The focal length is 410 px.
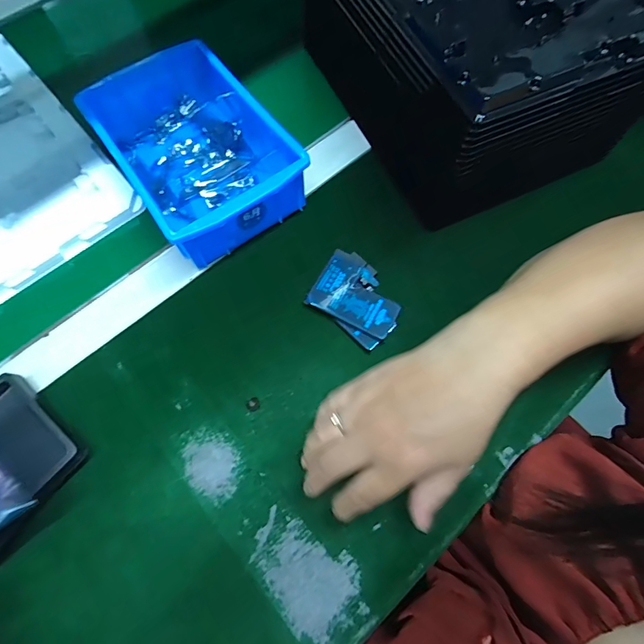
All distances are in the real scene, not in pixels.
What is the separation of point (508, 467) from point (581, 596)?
0.299 feet

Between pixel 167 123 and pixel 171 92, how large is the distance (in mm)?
30

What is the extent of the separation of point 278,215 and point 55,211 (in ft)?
0.712

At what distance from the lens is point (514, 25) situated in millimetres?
315

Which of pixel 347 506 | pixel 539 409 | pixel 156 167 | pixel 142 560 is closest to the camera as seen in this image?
pixel 347 506

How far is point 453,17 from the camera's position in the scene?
1.068ft

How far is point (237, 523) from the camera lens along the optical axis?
29.7 centimetres

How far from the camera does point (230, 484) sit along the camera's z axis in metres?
0.307

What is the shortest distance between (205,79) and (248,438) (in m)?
0.363

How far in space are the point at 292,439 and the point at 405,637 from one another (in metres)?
0.142

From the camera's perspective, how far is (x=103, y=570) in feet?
0.944

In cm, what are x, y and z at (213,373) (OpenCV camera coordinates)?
(-9.1, 4.3, 34.2)

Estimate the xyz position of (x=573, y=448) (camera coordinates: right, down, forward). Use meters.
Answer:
(0.174, 0.087, 0.283)

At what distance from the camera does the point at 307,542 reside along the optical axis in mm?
292

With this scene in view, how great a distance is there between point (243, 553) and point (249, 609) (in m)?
0.034

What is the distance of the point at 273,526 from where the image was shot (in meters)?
0.296

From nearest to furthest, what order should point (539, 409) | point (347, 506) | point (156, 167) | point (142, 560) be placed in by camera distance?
point (347, 506)
point (142, 560)
point (539, 409)
point (156, 167)

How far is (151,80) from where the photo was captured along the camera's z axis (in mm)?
404

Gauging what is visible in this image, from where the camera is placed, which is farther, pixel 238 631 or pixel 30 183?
pixel 30 183

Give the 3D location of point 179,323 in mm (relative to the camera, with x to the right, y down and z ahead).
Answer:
(-125, 1, 359)

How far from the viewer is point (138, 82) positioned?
0.398 metres

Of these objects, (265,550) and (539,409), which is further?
(539,409)
